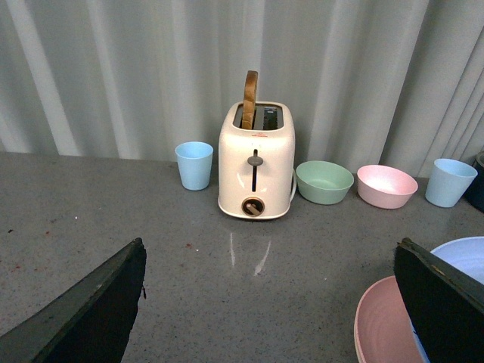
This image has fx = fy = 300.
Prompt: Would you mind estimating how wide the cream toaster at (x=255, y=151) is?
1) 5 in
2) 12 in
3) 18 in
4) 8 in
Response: 1

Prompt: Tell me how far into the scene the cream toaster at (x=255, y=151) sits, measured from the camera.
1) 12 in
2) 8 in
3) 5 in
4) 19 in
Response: 4

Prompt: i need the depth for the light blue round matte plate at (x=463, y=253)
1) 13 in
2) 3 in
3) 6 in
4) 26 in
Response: 1

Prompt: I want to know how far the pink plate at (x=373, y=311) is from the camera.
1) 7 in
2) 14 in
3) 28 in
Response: 2

